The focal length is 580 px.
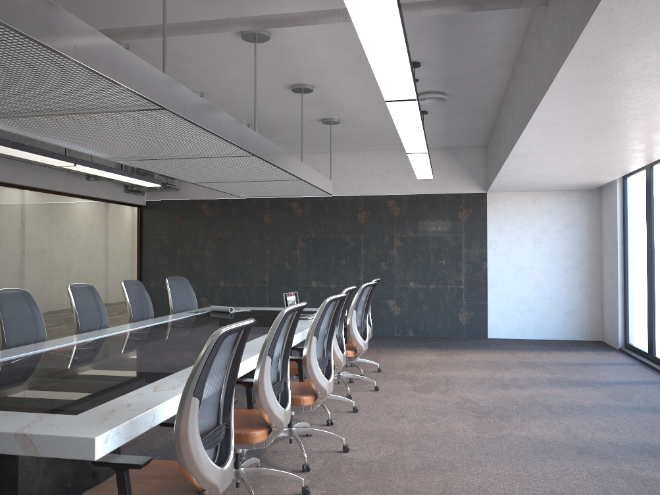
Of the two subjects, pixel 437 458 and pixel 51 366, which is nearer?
pixel 51 366

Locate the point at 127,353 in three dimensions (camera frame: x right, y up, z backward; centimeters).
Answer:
(-143, -75, -413)

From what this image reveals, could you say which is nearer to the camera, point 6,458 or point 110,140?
point 6,458

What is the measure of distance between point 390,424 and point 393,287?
562 centimetres

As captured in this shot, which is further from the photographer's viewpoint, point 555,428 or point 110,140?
point 555,428

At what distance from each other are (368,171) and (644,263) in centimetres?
476

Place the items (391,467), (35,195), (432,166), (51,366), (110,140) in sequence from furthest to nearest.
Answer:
(432,166), (35,195), (110,140), (391,467), (51,366)

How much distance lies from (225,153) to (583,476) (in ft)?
11.9

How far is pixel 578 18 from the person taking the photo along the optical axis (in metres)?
2.98

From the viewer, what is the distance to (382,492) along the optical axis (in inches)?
139

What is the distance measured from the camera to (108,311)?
1045 centimetres

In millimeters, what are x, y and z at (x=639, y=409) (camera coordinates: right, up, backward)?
(2878, -1506, -5412)

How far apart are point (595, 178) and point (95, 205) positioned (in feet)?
26.4

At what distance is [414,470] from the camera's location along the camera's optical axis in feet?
12.8

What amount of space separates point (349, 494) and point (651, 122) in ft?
12.6

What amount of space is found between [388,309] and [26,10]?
8781mm

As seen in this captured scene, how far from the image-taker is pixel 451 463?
13.2ft

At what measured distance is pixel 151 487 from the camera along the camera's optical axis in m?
2.48

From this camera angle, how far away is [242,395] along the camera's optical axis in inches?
237

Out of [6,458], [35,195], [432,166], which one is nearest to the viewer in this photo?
[6,458]

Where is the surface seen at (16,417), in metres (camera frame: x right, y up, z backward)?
(-1.33, -0.72, -2.48)

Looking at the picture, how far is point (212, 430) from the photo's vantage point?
2.46 meters

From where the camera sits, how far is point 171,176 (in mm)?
6328
